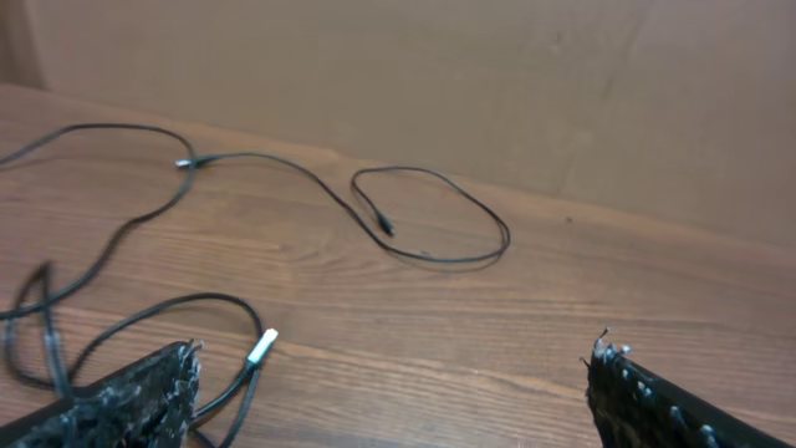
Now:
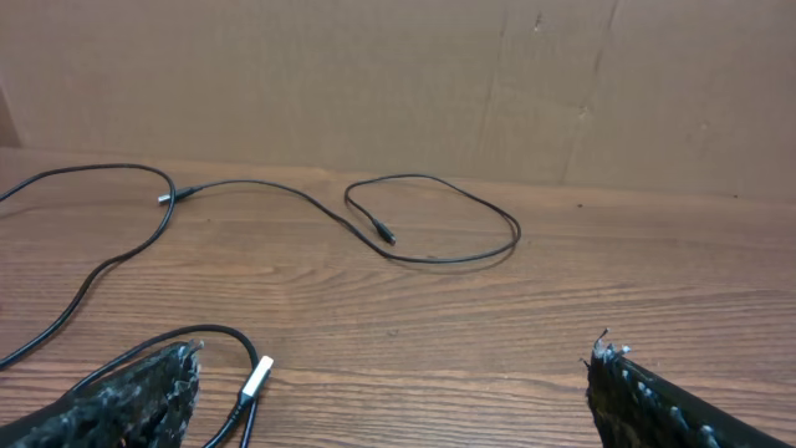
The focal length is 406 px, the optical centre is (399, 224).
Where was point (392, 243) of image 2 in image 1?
[391, 235]
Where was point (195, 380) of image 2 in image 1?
on the gripper
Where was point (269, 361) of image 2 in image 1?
[273, 334]
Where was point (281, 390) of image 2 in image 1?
[280, 359]
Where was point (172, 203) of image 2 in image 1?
[190, 170]
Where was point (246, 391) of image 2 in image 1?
[251, 358]
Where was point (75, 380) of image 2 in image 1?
[99, 329]
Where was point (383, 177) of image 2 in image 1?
[390, 167]
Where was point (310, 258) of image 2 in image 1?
[314, 240]
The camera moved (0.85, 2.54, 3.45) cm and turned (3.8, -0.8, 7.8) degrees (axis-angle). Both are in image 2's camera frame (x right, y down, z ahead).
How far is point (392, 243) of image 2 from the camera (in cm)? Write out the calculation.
Same point in image 1: (391, 235)
Lens distortion: small
Corrected for the turn = (391, 235) rotated by (-3.8, 0.8, -7.8) degrees = (400, 263)
Parallax in y = 263 - 243 = 20 px
Pixels from centre = 263 - 224 = 39 px
Depth = (focal length * move down - pixels from centre * move ahead) / parallax = (406 * 2.54 - 39 * 3.45) / 20 = (1031.24 - 134.55) / 20 = 896.69 / 20 = 44.8 cm
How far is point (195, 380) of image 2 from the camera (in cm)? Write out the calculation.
Same point in image 1: it moves with the camera, so can't triangulate
Depth by eye: about 9.6 cm
